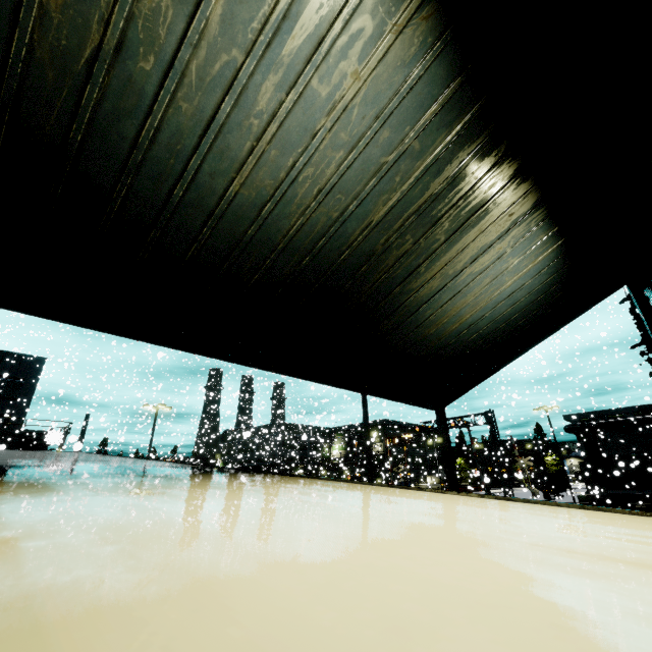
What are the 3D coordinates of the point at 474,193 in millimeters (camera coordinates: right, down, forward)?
(2245, -2014, 4938)

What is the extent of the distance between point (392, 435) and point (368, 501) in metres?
74.5

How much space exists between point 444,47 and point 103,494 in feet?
16.0

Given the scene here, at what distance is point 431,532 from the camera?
46.8 inches

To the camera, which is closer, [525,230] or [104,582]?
[104,582]

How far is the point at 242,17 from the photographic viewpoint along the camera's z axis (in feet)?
9.26

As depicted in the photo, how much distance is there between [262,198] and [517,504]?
3883mm

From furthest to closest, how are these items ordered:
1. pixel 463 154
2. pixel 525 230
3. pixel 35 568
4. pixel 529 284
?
1. pixel 529 284
2. pixel 525 230
3. pixel 463 154
4. pixel 35 568

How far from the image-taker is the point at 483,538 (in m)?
1.13

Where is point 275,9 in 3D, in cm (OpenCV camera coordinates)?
(-44, -276, 285)

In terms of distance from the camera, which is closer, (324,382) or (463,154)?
(463,154)

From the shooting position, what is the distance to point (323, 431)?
78.7 metres

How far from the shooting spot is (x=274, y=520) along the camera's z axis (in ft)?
4.24

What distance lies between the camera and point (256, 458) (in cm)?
7231

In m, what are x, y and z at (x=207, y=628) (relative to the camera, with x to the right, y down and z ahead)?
(-0.18, 0.45, 0.49)

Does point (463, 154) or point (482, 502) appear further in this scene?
point (463, 154)

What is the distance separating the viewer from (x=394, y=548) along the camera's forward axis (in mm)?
956

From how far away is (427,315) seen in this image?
6.88m

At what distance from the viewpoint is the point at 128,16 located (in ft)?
8.60

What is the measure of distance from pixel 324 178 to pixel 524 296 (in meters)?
5.87

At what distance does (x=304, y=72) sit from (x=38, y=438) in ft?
137

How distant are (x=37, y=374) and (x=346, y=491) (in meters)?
40.3

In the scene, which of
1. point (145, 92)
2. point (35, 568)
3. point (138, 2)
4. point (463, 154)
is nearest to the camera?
point (35, 568)
